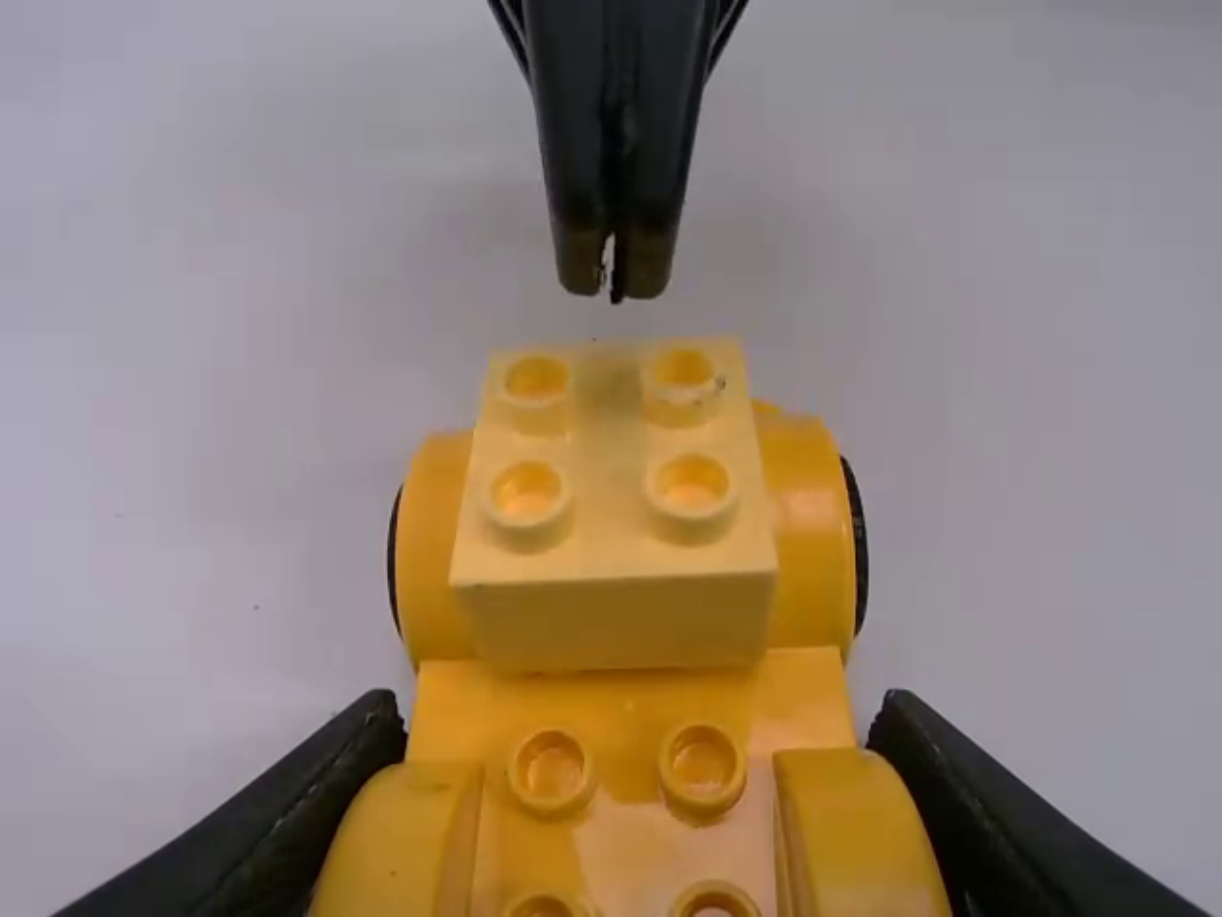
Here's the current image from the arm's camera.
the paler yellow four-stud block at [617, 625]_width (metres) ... 0.032
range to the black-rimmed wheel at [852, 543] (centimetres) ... 8.8
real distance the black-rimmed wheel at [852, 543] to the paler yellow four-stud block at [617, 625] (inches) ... 1.2
